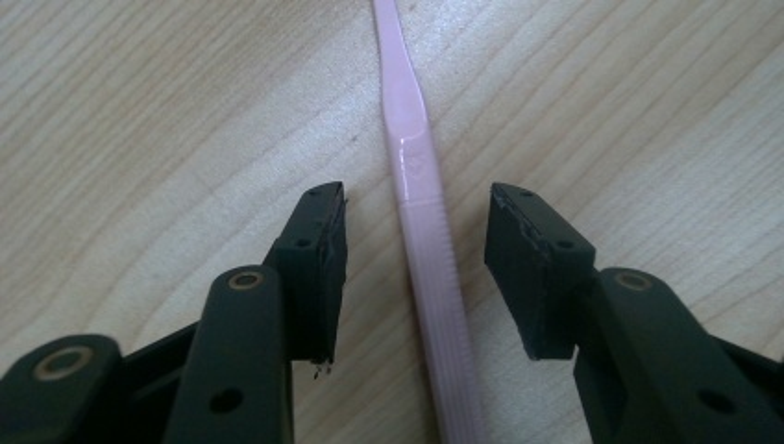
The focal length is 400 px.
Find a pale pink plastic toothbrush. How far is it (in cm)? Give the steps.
Position in the image: (409, 141)
Edge pixels: (403, 225), (445, 218)
Span in pixels = √((445 − 403)² + (225 − 218)²) = 43 px
True span ≈ 1.2 cm
Distance = focal length × true span ÷ span in pixels = 400 × 1.2 ÷ 43 = 11.2 cm
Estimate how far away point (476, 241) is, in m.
0.12
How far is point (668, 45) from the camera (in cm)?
11.2
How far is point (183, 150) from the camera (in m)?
0.11
